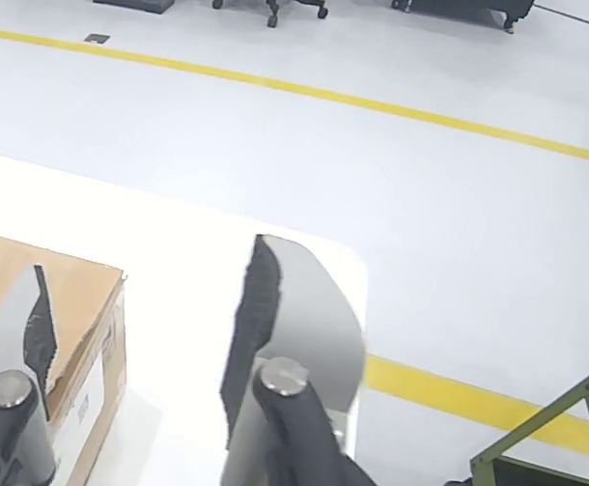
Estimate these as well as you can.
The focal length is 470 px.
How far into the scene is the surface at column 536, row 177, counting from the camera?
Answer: Roughly 2.11 m from the viewpoint.
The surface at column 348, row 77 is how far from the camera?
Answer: 2.43 m from the camera.
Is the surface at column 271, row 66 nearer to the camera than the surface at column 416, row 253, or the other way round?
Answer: The surface at column 416, row 253 is closest.
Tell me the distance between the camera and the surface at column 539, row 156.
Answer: It's 2.24 m away.
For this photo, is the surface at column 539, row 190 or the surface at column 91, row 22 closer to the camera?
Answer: The surface at column 539, row 190.
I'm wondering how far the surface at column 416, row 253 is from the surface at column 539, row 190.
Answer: I'd say 0.73 m.
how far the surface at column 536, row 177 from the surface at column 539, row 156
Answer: About 0.18 m apart.
